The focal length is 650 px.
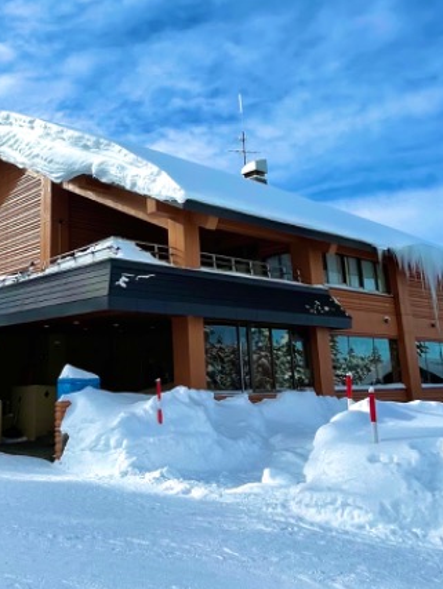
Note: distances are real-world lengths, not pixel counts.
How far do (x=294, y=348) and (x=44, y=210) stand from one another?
6.84 metres

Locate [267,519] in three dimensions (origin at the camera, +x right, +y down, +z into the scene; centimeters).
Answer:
(38, 217, 690)

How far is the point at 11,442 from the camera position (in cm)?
1554

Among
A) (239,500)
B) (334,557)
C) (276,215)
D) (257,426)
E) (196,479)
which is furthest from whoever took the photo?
(276,215)

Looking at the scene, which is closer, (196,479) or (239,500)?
(239,500)

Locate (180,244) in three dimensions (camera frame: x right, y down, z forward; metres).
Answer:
(-0.87, -1.01, 13.04)

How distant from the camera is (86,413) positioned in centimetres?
1122

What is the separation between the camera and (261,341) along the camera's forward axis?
1554cm

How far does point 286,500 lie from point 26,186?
11.4m

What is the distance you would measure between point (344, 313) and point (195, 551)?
11.6m

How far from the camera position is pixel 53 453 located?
1347 cm

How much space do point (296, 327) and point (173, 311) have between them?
186 inches

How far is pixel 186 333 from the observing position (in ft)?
43.3

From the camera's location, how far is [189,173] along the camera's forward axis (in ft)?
48.1

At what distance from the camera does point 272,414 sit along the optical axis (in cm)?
1334

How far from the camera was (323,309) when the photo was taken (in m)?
16.2

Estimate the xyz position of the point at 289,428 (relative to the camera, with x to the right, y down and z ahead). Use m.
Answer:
(1.14, 2.44, 13.01)

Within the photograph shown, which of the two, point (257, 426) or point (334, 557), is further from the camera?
point (257, 426)

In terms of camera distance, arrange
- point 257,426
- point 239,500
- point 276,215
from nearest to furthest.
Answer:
point 239,500 → point 257,426 → point 276,215

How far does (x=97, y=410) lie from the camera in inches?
443

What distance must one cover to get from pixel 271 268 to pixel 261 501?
10.4 metres

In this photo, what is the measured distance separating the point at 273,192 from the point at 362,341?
465cm
